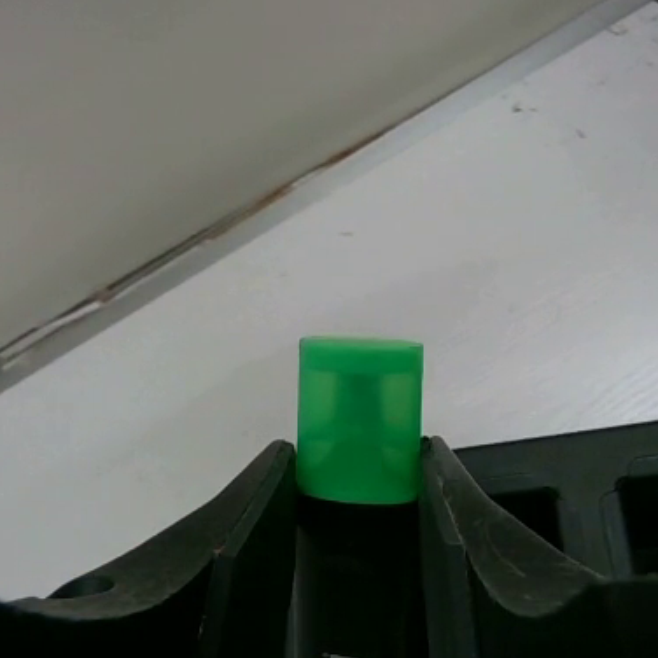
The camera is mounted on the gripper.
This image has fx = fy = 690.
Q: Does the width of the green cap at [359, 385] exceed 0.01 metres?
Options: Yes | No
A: Yes
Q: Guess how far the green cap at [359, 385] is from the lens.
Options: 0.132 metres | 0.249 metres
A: 0.132 metres
